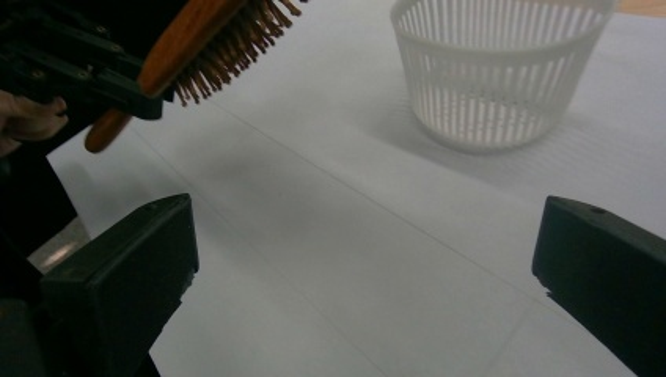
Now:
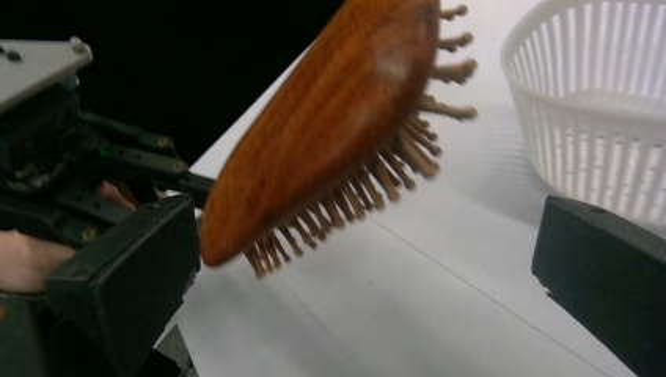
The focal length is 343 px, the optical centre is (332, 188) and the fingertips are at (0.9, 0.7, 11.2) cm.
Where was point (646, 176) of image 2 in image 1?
[490, 116]
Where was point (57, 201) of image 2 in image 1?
[5, 47]
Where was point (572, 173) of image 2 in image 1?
[443, 115]
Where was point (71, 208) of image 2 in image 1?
[20, 54]
